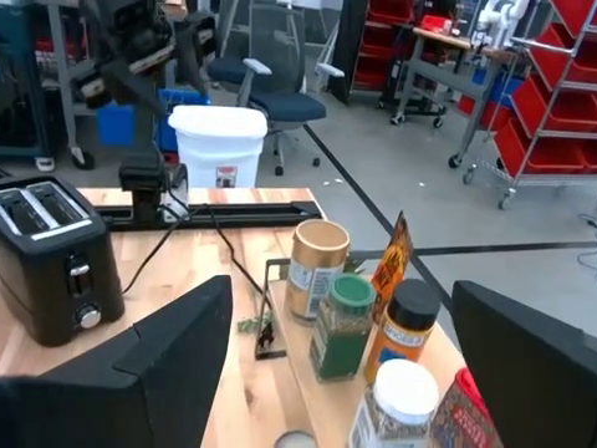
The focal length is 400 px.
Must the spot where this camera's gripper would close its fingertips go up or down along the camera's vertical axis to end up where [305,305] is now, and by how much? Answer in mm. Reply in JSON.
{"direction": "down", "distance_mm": 71}

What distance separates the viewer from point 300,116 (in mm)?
2853

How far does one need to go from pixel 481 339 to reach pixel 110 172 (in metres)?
2.71

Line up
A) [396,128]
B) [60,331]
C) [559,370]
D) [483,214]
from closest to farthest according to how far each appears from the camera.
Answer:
[559,370]
[60,331]
[483,214]
[396,128]

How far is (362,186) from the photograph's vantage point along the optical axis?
297.7 cm

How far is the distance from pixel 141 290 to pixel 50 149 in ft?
7.30

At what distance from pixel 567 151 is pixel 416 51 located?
1.81 metres

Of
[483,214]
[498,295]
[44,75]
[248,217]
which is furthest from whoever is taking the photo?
[483,214]

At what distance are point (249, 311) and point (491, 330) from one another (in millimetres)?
612

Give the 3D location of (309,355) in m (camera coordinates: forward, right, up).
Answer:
(0.425, 0.011, -0.139)

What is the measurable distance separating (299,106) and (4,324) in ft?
8.25

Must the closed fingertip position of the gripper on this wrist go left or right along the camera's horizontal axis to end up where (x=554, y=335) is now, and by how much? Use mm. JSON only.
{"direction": "right", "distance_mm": 34}

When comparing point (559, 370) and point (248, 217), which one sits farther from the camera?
point (248, 217)

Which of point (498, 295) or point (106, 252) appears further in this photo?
point (106, 252)

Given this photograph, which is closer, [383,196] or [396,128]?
[383,196]

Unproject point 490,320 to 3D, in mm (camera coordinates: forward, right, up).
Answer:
(86, 42, -21)

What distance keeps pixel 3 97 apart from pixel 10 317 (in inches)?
91.77

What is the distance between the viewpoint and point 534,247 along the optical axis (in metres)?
2.56

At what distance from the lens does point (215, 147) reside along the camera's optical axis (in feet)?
6.06

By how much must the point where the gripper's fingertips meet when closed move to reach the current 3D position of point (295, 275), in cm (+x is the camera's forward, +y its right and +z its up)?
(32.5, -1.6, -3.6)

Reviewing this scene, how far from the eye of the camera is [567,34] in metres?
2.59

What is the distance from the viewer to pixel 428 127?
4488 mm

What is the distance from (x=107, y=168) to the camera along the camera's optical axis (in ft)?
8.31

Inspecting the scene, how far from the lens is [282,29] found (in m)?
3.09

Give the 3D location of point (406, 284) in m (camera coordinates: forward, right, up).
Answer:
(0.370, 0.100, -0.056)

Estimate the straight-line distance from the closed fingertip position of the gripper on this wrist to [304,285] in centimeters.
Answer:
32.6

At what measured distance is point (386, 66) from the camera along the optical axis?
4.71 meters
